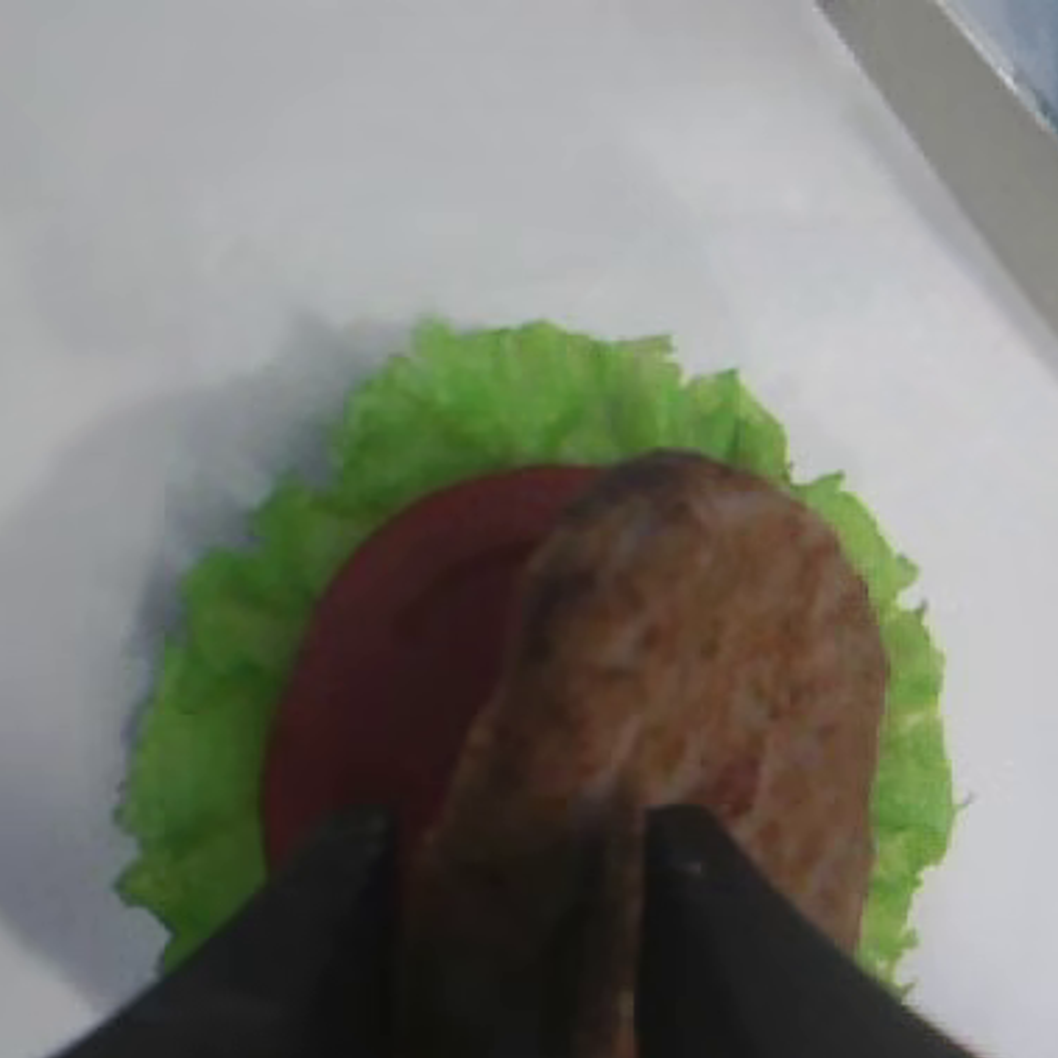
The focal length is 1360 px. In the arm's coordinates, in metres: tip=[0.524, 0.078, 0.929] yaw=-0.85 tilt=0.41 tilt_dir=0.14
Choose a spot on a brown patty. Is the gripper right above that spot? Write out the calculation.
Brown patty: pixel (690, 702)
Going straight down, the gripper lands at: (527, 1005)
Error right in the image ≈ 0.016 m
Error up in the image ≈ 0.026 m
Image right, in the arm's axes = (cos(yaw), sin(yaw)) = (cos(-0.85), sin(-0.85)) = (0.660, -0.751)
Image up, in the arm's axes = (-sin(yaw), cos(yaw)) = (0.751, 0.660)
Move = error right · image right + error up · image up = 0.016 · (0.660, -0.751) + 0.026 · (0.751, 0.660) = (0.030, 0.005) m
Goal = tip + move = (0.524, 0.078) + (0.030, 0.005) = (0.554, 0.083) m
Length of the move = √(0.030² + 0.005²) = 0.030 m
Lined up (within 0.02 m)? 0.030 ≥ 0.02, so no
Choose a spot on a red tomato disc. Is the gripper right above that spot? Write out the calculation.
Red tomato disc: pixel (386, 685)
Going straight down, the gripper lands at: (527, 1005)
Error right in the image ≈ -0.006 m
Error up in the image ≈ 0.024 m
Image right, in the arm's axes = (cos(yaw), sin(yaw)) = (cos(-0.85), sin(-0.85)) = (0.660, -0.751)
Image up, in the arm's axes = (-sin(yaw), cos(yaw)) = (0.751, 0.660)
Move = error right · image right + error up · image up = -0.006 · (0.660, -0.751) + 0.024 · (0.751, 0.660) = (0.014, 0.020) m
Goal = tip + move = (0.524, 0.078) + (0.014, 0.020) = (0.538, 0.098) m
Length of the move = √(0.014² + 0.020²) = 0.024 m
Lined up (within 0.02 m)? 0.024 ≥ 0.02, so no
